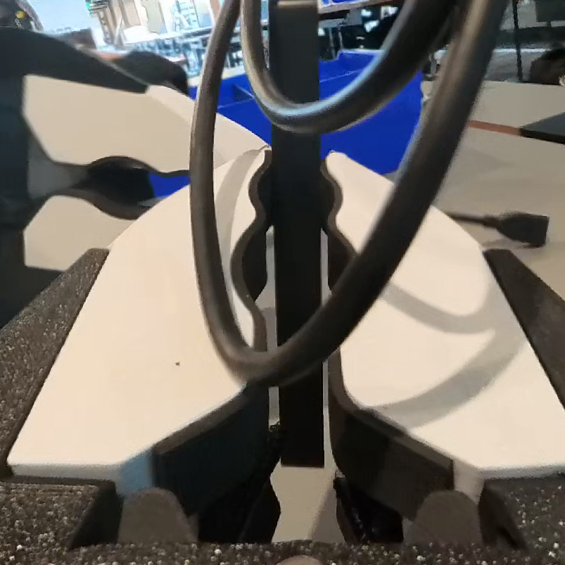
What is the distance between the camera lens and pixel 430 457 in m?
0.067

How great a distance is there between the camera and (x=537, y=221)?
0.343 m

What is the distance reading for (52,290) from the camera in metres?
0.088

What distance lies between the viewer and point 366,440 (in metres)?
0.073

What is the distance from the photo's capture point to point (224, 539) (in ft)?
0.692

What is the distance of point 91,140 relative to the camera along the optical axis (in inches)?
7.05

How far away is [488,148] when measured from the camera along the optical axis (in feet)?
1.738

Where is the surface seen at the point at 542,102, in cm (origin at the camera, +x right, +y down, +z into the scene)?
(30.9, -21.7, 63.6)

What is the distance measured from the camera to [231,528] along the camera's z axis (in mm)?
215

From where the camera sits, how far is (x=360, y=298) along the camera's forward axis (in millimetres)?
64

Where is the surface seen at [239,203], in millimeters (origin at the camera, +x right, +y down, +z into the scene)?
(-8, -16, 105)

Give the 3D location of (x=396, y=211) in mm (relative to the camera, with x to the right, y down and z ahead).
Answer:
(11, -7, 55)
